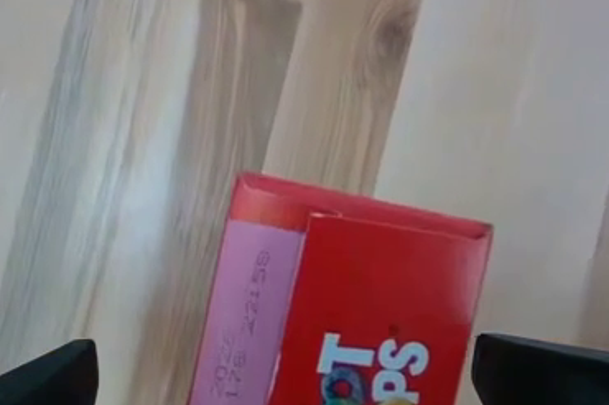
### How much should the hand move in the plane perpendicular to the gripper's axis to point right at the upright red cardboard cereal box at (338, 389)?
1.1 centimeters right and 0.4 centimeters down

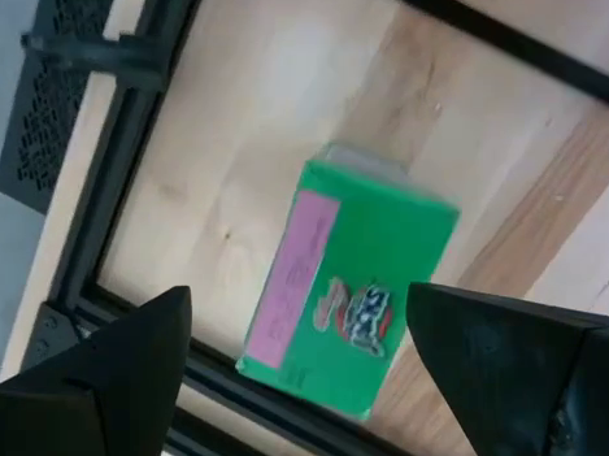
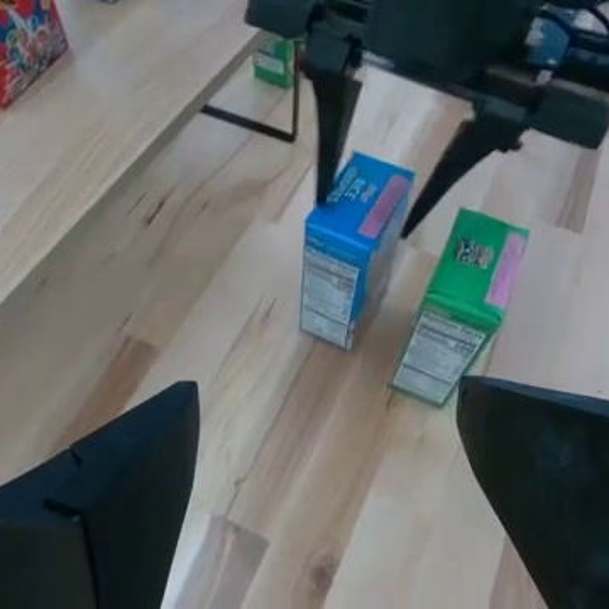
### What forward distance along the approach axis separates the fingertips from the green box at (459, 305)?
about 17.8 centimeters

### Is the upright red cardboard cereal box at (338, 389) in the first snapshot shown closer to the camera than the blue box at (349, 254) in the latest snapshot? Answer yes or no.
yes

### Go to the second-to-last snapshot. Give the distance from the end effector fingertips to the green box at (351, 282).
about 3.6 centimeters

